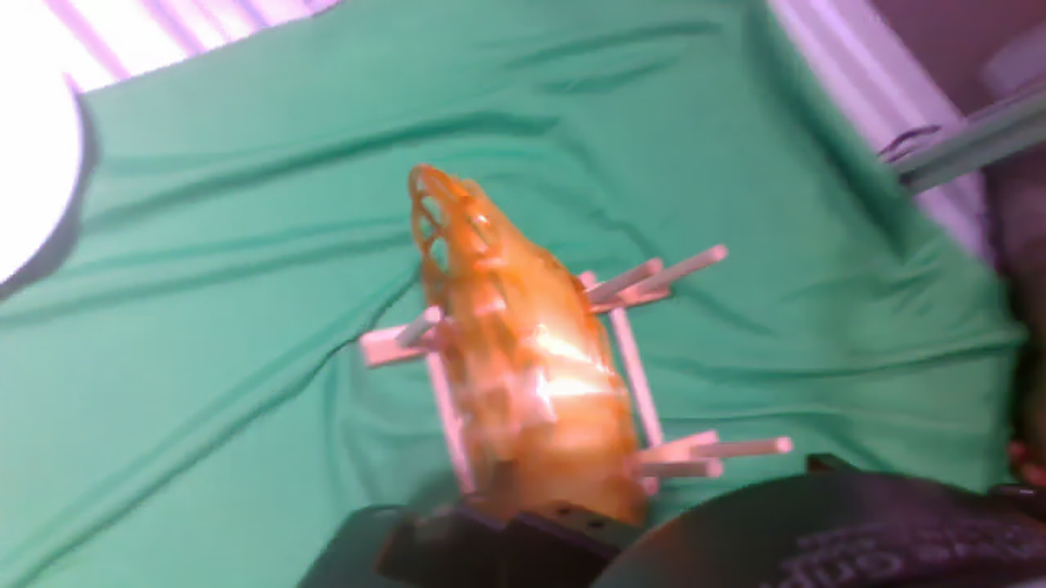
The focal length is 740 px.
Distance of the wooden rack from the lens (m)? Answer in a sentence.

Relative to the camera, the wooden rack sits at a depth of 0.478 metres.

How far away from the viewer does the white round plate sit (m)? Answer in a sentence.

By my estimate, the white round plate is 0.400 metres from the camera.

